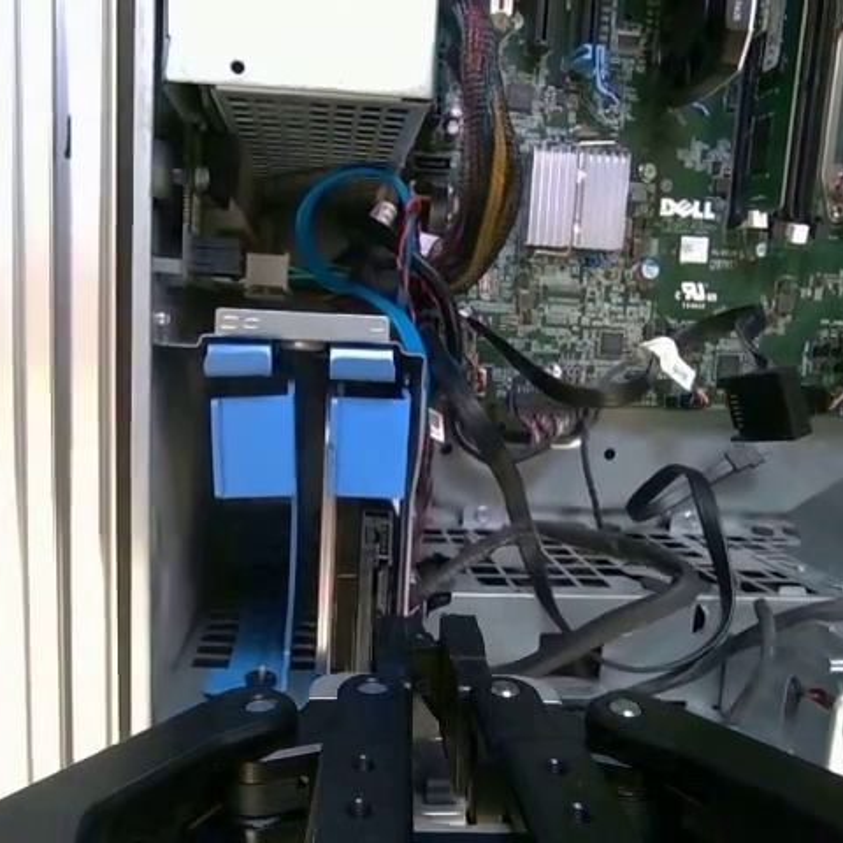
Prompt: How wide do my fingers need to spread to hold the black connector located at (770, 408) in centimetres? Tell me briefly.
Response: Close to 1.4 centimetres.

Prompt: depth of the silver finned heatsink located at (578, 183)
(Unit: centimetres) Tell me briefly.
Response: Depth: 30.2 centimetres.

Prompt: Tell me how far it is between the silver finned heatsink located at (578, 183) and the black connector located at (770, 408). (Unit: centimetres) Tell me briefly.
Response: Just about 19.9 centimetres.

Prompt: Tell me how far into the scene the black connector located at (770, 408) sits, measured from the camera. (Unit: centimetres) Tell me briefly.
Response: The black connector located at (770, 408) sits about 13.4 centimetres away.

